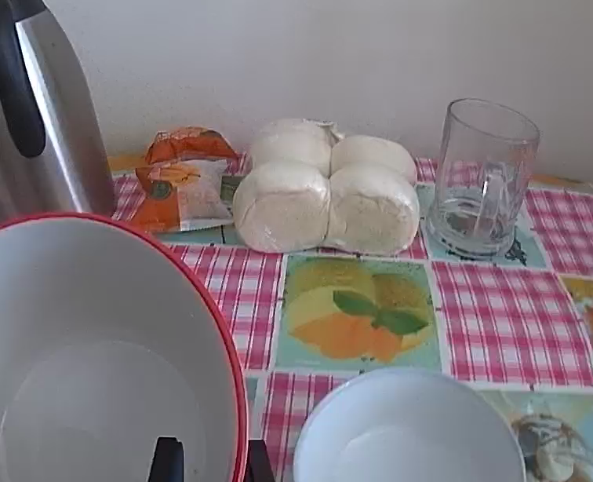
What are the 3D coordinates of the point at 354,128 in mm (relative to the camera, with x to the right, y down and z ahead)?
(72, -135, 567)

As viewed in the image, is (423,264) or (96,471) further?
(423,264)

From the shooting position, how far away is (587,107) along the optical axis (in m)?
0.520

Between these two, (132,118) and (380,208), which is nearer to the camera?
(380,208)

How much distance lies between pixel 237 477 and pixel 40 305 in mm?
92

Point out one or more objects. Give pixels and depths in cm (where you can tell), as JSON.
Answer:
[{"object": "glass mug", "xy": [482, 188]}, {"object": "steel thermos jug", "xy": [24, 102], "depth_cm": 29.3}]

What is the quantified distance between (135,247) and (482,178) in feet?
0.972

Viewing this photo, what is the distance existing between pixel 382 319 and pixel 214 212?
169mm

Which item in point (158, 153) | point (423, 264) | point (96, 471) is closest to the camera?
point (96, 471)

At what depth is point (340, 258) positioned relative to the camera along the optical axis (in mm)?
396

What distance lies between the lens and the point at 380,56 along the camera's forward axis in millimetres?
513

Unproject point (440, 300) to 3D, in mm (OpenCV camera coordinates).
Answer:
(112, 42, 360)

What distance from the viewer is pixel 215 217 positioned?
41.1 cm

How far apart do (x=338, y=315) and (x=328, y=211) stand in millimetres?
81

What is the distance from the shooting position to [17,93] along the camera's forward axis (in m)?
0.287

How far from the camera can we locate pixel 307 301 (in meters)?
0.356

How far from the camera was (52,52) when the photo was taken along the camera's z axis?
346mm

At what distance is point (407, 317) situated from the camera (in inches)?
13.59
